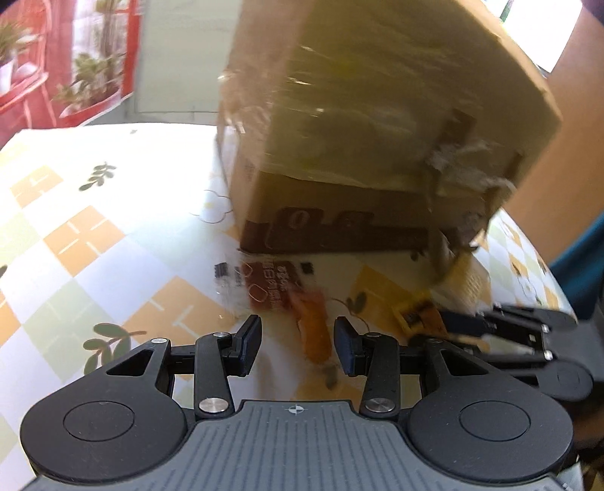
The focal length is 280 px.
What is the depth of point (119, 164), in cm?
21.8
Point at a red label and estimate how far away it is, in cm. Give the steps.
Pixel: (269, 284)
Opposite edges: (247, 289), (299, 279)
Apparent size = sqrt((299 - 247)^2 + (289 - 279)^2) = 53 px
Physical size ≈ 3.8 cm
Depth = focal length * physical size / apparent size = 280 * 3.8 / 53 = 20.1 cm
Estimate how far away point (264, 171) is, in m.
0.143
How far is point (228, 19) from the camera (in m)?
1.001
